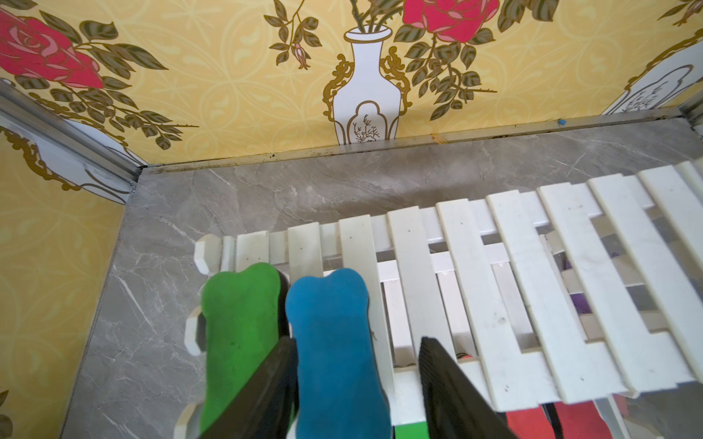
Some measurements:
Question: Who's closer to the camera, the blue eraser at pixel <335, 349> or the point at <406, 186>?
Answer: The blue eraser at pixel <335, 349>

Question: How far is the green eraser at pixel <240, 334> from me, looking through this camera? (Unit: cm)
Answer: Roughly 11.2 cm

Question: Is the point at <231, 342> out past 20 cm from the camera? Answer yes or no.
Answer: No

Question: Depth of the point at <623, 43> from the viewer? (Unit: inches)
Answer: Roughly 15.0 in

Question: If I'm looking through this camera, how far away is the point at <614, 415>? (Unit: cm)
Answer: Roughly 21.0 cm

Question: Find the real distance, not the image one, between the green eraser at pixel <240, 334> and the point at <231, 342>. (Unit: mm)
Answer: Roughly 4 mm

